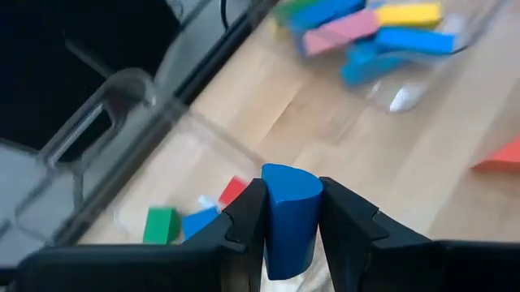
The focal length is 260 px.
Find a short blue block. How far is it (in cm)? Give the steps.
Location: (196, 221)
Endpoints: (182, 230), (214, 207)
Size in pixels = √((214 − 182)² + (230 − 207)²) = 39 px
Actual size ≈ 3.9 cm
Distance = focal length × actual size ÷ size in pixels = 260 × 3.9 ÷ 39 = 26.0 cm
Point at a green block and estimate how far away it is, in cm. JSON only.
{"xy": [163, 220], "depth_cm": 28.0}
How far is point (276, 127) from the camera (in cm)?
31.3
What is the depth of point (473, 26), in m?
0.302
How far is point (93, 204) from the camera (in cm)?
31.8
